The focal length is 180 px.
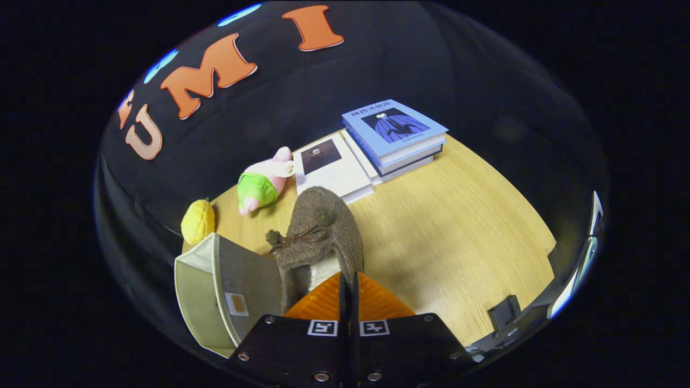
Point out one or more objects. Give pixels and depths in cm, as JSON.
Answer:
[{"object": "storage box", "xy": [227, 285], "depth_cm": 15.7}, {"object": "tabletop", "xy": [458, 231], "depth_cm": 26.9}]

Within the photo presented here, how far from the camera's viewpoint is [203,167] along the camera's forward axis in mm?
571

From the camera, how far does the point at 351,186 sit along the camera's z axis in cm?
36.0

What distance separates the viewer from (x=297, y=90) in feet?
1.58

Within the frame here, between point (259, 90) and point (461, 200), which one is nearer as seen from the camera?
point (461, 200)

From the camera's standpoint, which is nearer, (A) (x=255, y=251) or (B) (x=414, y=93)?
(A) (x=255, y=251)

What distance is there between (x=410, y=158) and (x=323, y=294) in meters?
0.32

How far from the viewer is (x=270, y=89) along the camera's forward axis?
0.44 metres

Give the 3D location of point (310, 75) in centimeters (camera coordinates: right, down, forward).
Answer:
(-13.3, -49.3, 44.4)

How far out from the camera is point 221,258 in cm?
17.8

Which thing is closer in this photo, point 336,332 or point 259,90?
point 336,332

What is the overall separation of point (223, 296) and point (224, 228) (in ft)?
1.30

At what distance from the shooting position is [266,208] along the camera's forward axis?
440 millimetres

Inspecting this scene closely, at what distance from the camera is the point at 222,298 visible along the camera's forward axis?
0.14 meters

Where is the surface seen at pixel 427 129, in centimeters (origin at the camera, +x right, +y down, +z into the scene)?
(15.7, -16.5, 30.5)

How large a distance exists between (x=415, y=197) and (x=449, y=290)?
213 millimetres

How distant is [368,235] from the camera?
1.028ft

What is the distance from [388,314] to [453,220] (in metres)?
0.27
